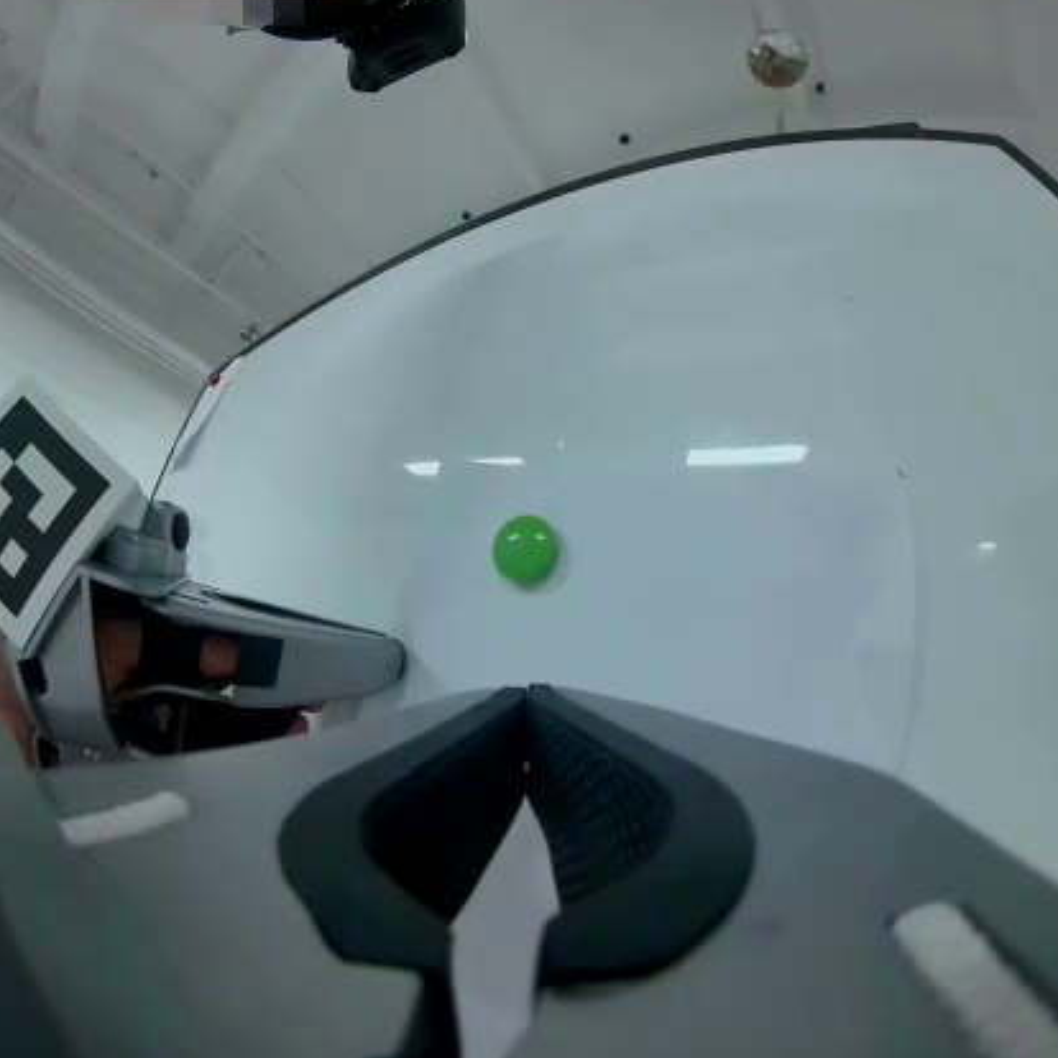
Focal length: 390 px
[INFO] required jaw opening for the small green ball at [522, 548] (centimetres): 2.9
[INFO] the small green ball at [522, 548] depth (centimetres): 16.5
